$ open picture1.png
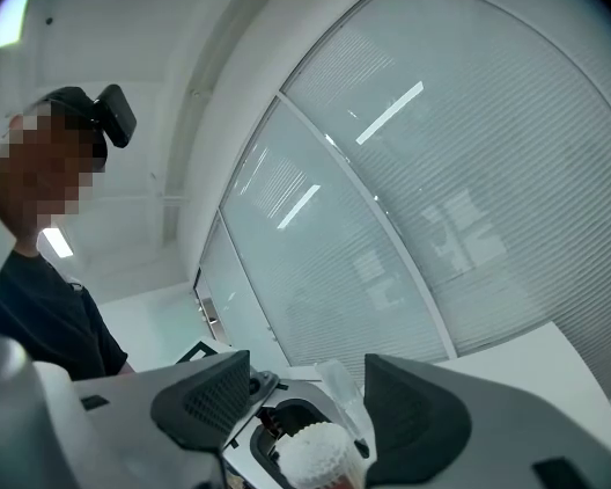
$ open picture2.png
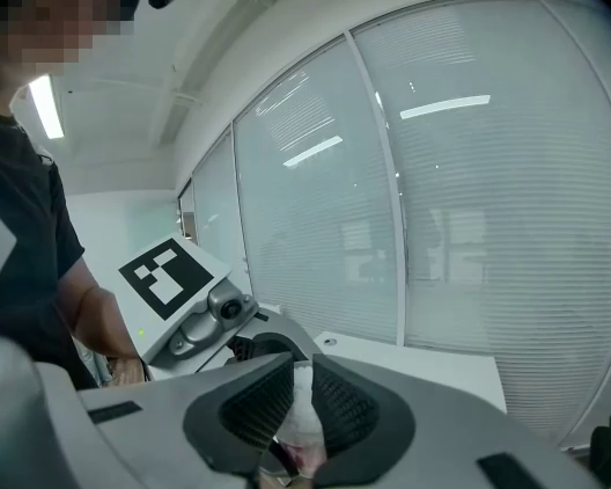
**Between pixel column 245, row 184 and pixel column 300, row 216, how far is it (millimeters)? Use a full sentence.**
The 3D distance between pixel column 300, row 216 and pixel column 245, row 184 comes to 556 mm.

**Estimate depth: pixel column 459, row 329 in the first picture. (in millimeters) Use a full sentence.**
The distance from the camera to pixel column 459, row 329 in the first picture is 472 mm.

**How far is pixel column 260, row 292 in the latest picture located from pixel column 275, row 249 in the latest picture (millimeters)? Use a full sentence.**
Pixel column 260, row 292 in the latest picture and pixel column 275, row 249 in the latest picture sit about 367 mm from each other.

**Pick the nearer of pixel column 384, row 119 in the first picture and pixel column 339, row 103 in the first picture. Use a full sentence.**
From the camera's viewpoint, the closer of pixel column 384, row 119 in the first picture and pixel column 339, row 103 in the first picture is pixel column 384, row 119 in the first picture.

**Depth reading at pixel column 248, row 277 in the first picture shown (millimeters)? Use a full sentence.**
The range from the camera to pixel column 248, row 277 in the first picture shown is 1296 mm.

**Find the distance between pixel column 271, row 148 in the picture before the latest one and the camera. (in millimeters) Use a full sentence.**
From the lens, pixel column 271, row 148 in the picture before the latest one is about 996 mm away.

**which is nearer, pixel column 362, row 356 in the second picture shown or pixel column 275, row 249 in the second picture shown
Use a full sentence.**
Of pixel column 362, row 356 in the second picture shown and pixel column 275, row 249 in the second picture shown, nearest the camera position is pixel column 362, row 356 in the second picture shown.

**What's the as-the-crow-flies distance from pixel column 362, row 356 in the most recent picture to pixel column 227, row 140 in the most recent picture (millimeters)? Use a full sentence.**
The estimated distance from pixel column 227, row 140 in the most recent picture to pixel column 362, row 356 in the most recent picture is 1767 mm.

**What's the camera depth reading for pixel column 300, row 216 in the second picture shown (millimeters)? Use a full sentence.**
The camera sees pixel column 300, row 216 in the second picture shown at a depth of 919 mm.

